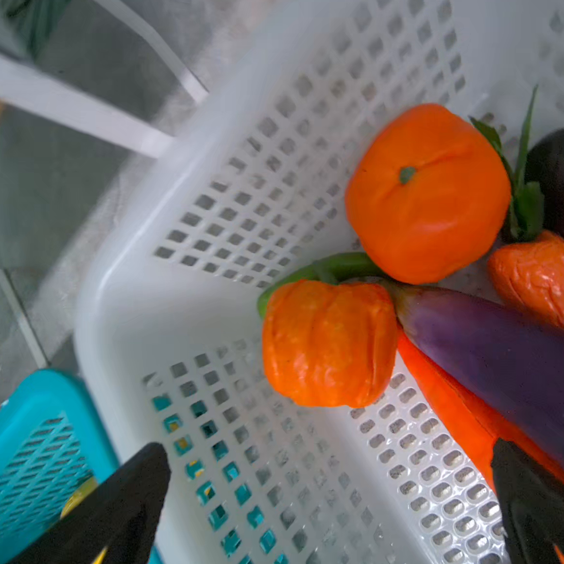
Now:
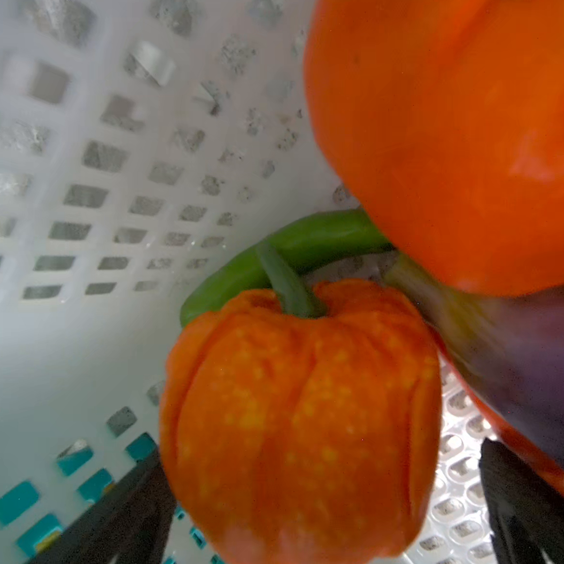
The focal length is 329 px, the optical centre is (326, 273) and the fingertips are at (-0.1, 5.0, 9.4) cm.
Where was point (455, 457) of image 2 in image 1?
[401, 388]
